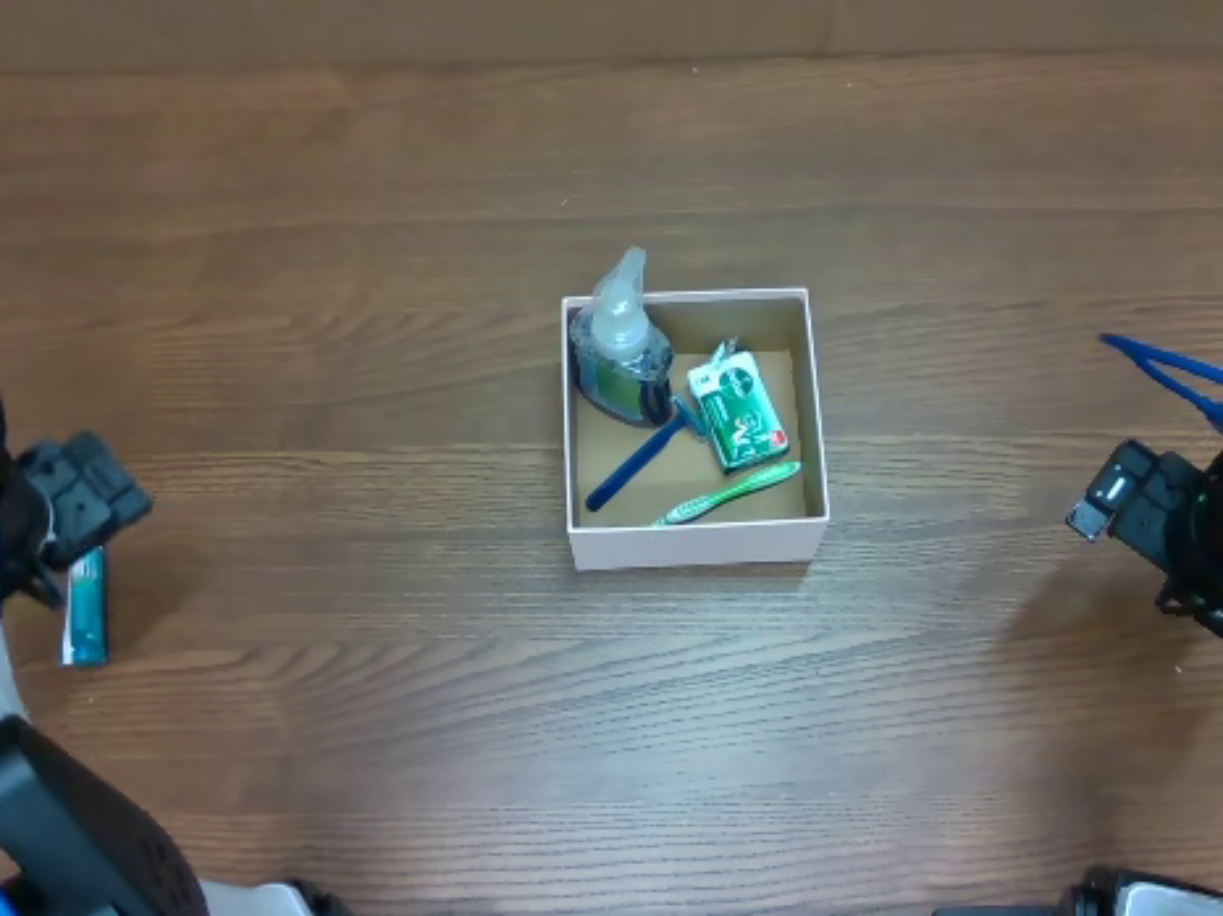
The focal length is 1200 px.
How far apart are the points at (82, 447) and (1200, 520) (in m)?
0.675
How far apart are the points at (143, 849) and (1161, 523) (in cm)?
57.7
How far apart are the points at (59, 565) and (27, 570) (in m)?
0.018
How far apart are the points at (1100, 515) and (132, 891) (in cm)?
57.8
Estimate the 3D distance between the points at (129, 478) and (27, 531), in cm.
9.4
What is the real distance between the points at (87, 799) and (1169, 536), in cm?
58.7
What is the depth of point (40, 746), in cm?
42.2
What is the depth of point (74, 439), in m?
0.756
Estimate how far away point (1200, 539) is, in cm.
67.6
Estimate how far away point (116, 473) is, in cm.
74.9
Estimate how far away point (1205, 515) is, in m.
0.677
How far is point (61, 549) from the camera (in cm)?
71.3
